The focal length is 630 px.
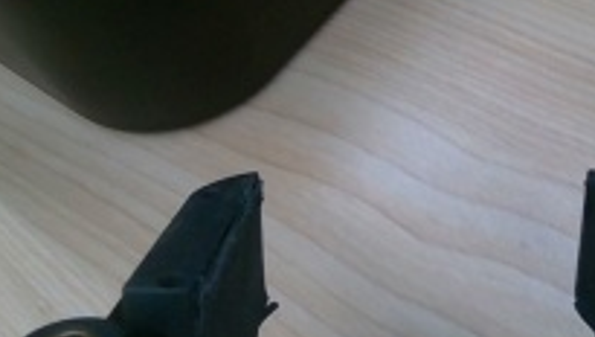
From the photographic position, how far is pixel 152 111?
17.8 centimetres

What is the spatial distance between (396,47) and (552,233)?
0.073m

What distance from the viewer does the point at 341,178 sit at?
167 millimetres

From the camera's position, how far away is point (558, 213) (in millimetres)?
149

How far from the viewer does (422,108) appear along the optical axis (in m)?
0.173

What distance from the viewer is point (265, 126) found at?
0.594 feet

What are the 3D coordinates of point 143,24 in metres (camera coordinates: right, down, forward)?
(-0.035, -0.033, 0.151)

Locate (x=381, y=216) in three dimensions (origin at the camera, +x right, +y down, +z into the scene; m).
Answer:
(0.022, 0.012, 0.159)

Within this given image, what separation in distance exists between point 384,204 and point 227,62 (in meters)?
0.056

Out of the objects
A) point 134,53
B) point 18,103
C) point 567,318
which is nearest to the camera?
point 567,318

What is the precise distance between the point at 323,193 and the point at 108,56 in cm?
6.3

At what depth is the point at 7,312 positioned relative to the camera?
6.59 inches

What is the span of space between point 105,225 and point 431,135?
0.090 m

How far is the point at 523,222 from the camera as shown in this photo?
15.0cm

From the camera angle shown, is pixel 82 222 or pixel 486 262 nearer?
pixel 486 262

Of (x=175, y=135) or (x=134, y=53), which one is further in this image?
(x=175, y=135)

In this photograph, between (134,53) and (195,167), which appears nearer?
(134,53)

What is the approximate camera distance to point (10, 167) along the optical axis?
0.630 ft

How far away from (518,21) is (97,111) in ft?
0.407

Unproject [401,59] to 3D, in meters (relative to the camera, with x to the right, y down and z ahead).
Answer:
(0.031, -0.032, 0.184)

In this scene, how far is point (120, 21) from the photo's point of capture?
0.149 meters

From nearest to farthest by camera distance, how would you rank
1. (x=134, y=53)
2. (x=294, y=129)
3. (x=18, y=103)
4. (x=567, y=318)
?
(x=567, y=318) < (x=134, y=53) < (x=294, y=129) < (x=18, y=103)

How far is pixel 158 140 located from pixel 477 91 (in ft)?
0.301
